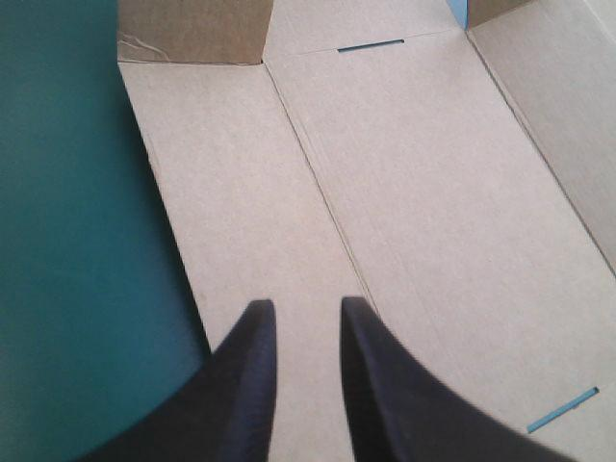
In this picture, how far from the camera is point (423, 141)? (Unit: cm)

33.3 cm

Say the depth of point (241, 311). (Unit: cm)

25.5 cm

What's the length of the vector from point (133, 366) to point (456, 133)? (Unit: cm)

25.8 cm

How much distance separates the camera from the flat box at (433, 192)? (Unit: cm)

32.0 cm

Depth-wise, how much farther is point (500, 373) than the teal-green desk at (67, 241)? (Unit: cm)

3.9 cm

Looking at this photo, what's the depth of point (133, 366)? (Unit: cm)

23.5 cm

